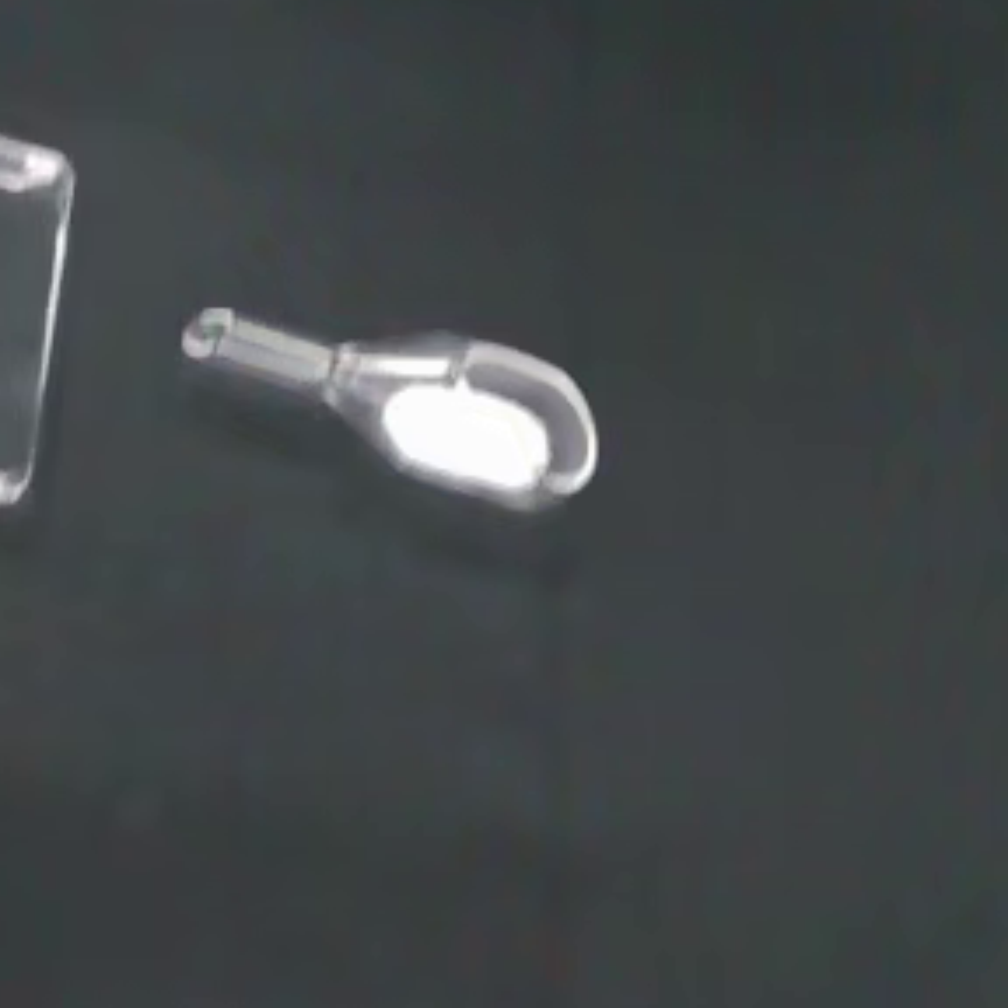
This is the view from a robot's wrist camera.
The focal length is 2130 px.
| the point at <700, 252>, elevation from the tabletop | 0.0 inches |
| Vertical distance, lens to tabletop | 16.8 inches |
